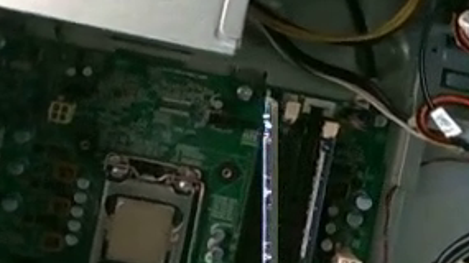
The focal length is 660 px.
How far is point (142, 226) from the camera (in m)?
0.335
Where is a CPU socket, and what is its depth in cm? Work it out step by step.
Location: (152, 198)
Opposite edges: (99, 218), (194, 233)
Apparent span = √((194 − 99)² + (233 − 218)²) = 96 px
Physical span ≈ 4.9 cm
Distance = focal length × physical span ÷ apparent span = 660 × 4.9 ÷ 96 = 33.7 cm
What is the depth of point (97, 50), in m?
0.344
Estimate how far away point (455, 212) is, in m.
0.362
